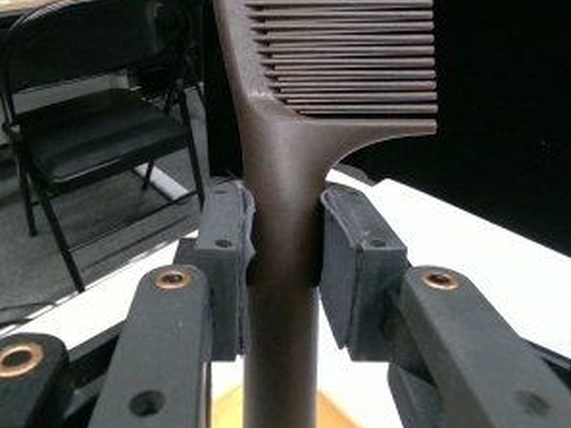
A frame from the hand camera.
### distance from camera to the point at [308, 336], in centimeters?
Around 10.6 centimeters.

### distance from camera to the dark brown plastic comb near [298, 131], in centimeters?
Around 9.9 centimeters.

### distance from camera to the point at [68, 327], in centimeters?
Around 33.6 centimeters.

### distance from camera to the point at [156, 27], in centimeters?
Around 101.1 centimeters.

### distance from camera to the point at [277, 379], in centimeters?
Around 10.4 centimeters.

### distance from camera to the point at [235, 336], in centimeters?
Around 8.2 centimeters.

